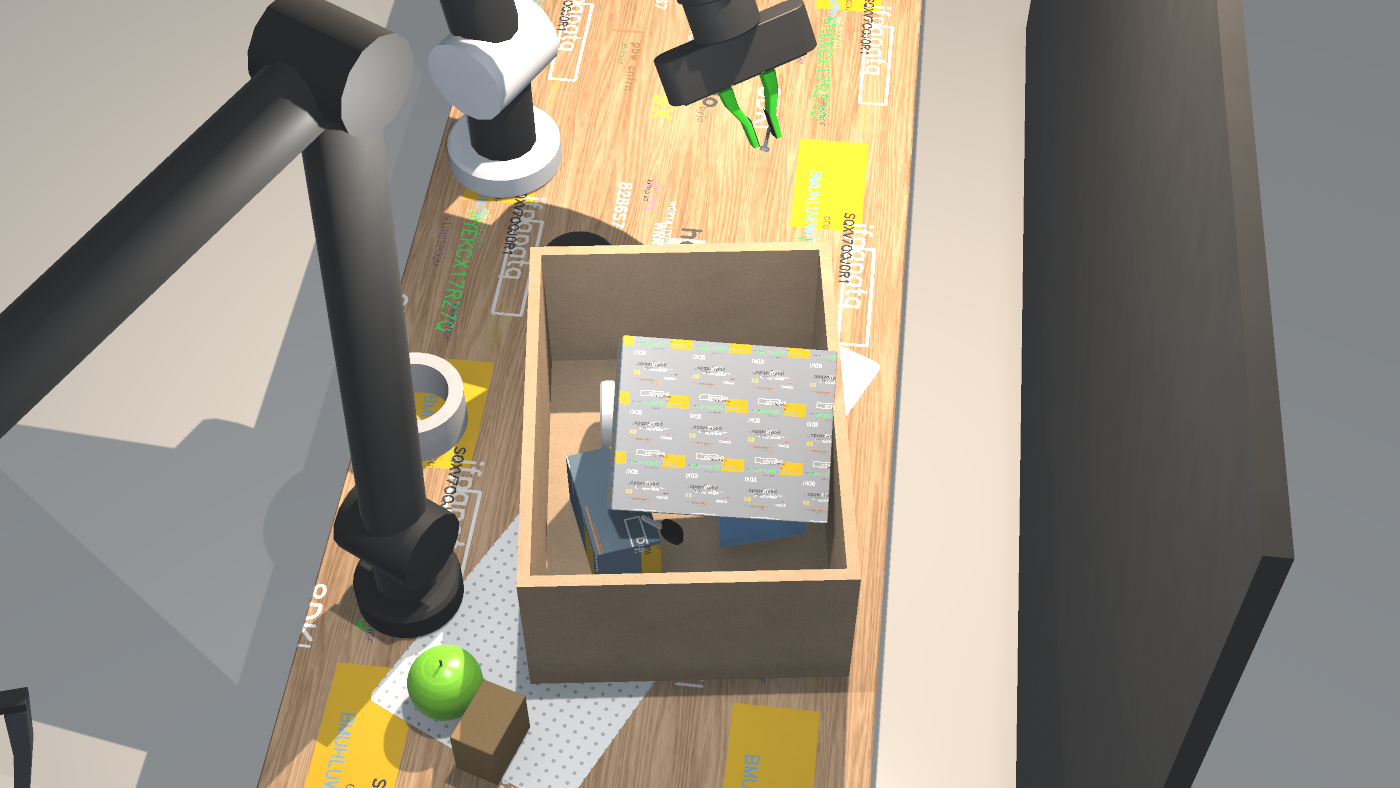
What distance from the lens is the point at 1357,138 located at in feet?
10.361

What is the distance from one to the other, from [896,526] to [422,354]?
0.951 meters

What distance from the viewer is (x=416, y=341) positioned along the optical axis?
202.1 cm

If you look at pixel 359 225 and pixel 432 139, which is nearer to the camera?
pixel 359 225

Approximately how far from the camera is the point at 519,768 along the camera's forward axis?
1.709 metres

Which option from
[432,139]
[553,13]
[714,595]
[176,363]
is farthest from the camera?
[432,139]

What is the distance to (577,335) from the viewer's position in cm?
196.8

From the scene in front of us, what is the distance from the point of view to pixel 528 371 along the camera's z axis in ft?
5.831

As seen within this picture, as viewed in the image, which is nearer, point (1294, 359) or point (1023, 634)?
point (1023, 634)

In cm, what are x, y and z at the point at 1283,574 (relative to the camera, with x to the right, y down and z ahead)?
(37.3, 11.5, 119.7)

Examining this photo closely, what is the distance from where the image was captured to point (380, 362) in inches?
59.93

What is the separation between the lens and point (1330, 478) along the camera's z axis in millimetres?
2725

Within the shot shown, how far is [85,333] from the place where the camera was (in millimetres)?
1264

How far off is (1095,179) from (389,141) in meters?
1.399

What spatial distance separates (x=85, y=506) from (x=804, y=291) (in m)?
1.287

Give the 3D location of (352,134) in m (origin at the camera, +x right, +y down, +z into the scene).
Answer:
(-0.243, -0.182, 1.313)

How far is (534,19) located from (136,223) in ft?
2.801
